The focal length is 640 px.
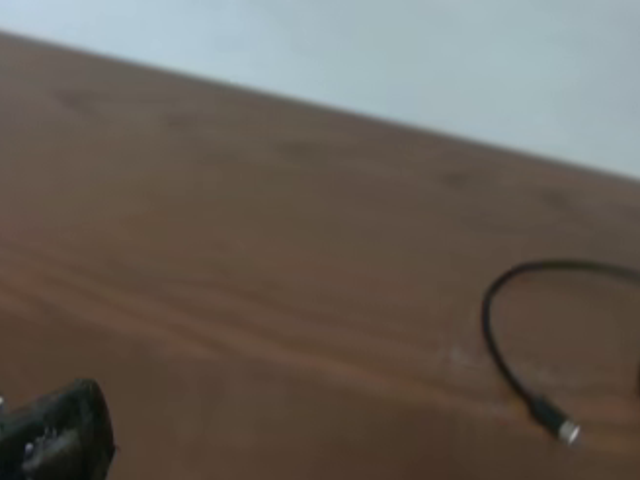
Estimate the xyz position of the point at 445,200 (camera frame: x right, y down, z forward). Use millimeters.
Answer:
(100, -32, 492)

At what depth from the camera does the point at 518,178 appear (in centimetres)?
53.5

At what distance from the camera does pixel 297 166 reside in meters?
0.509

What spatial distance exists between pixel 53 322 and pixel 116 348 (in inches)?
1.48

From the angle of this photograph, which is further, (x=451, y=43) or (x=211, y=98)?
(x=211, y=98)

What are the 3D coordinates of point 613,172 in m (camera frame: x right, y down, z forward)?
(0.281, -0.064, 0.571)

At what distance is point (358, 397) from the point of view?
322 mm

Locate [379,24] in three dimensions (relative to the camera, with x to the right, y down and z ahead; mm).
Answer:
(55, -197, 568)

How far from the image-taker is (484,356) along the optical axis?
13.88 inches

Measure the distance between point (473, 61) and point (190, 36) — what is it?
0.895 feet

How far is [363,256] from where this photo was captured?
42.0 centimetres

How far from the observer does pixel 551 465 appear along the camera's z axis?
294mm

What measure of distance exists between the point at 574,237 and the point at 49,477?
1.454ft

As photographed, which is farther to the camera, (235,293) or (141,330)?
(235,293)

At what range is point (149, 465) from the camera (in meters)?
0.283

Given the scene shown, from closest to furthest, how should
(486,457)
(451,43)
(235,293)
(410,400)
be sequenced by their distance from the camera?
(486,457) → (410,400) → (235,293) → (451,43)

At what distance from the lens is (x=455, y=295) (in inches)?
15.56

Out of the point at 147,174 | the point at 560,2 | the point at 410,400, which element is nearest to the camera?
the point at 410,400

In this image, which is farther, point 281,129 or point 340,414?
point 281,129

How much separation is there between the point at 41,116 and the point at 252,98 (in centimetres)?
17.8

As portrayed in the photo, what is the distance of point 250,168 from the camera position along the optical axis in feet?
1.643

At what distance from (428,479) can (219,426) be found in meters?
0.098

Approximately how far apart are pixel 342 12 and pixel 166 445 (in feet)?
1.366
